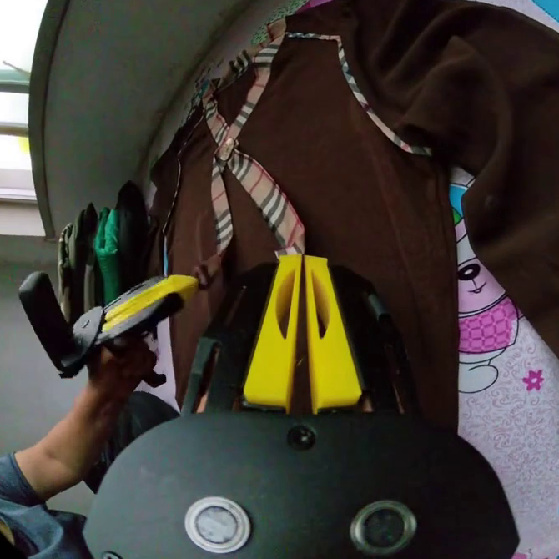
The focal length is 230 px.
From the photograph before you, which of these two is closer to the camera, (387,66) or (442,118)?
(442,118)

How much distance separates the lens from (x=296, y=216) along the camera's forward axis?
0.655ft

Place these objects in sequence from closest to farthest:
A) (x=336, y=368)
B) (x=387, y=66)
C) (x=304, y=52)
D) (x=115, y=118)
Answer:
(x=336, y=368) → (x=387, y=66) → (x=304, y=52) → (x=115, y=118)

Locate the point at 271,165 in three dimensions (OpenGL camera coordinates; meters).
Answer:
(-0.010, 0.117, -0.223)

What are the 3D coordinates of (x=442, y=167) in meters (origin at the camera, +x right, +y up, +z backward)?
(0.100, 0.067, -0.110)

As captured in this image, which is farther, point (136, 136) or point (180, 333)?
point (136, 136)

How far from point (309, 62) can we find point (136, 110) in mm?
609

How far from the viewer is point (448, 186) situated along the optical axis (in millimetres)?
113

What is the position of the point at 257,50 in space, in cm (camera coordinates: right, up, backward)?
(-4.3, 33.5, -24.1)

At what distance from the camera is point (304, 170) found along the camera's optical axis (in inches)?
7.60

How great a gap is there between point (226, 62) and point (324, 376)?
20.23 inches

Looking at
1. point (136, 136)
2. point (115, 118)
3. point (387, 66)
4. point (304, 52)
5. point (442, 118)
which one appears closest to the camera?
point (442, 118)

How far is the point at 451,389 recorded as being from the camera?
0.115 m

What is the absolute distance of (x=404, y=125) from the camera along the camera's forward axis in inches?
4.16

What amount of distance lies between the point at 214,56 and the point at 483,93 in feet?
1.802

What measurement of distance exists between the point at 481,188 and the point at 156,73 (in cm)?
71.1

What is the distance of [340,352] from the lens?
71mm

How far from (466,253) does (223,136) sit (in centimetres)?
32.8

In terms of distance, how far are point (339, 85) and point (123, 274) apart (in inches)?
25.88

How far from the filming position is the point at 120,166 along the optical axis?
692 millimetres

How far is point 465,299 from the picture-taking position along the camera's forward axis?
0.112 meters

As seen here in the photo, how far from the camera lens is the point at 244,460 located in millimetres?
43

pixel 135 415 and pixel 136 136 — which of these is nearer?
pixel 135 415
